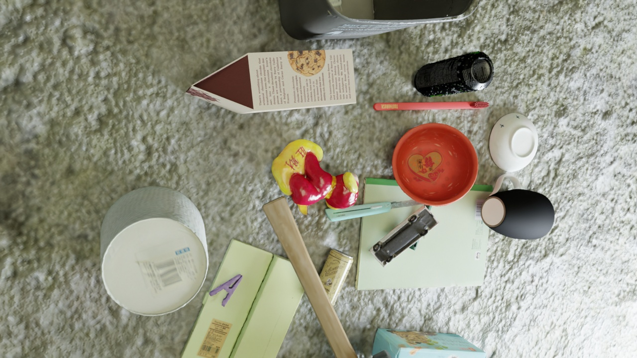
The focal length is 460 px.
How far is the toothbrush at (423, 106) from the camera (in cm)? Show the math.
Opposite edges: (373, 106), (489, 104)
Physical size parallel to the image plane ≈ 18.8 cm
Apparent size = √((489 − 373)² + (106 − 104)²) = 116 px
Distance from the camera = focal length × physical size ÷ apparent size = 460 × 18.8 ÷ 116 = 74.6 cm
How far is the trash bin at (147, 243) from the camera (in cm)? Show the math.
Opposite edges: (153, 186), (153, 316)
Physical size parallel to the image plane ≈ 15.4 cm
Apparent size = 316 − 186 = 130 px
Distance from the camera = focal length × physical size ÷ apparent size = 460 × 15.4 ÷ 130 = 54.5 cm
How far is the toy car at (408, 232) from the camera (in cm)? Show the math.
Opposite edges: (375, 258), (432, 214)
Physical size parallel to the image plane ≈ 11.3 cm
Apparent size = √((432 − 375)² + (258 − 214)²) = 72 px
Distance from the camera = focal length × physical size ÷ apparent size = 460 × 11.3 ÷ 72 = 72.2 cm
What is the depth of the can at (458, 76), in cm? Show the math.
Opposite edges: (412, 83), (493, 67)
Physical size parallel to the image plane ≈ 12.1 cm
Apparent size = √((493 − 412)² + (83 − 67)²) = 83 px
Distance from the camera = focal length × physical size ÷ apparent size = 460 × 12.1 ÷ 83 = 67.1 cm
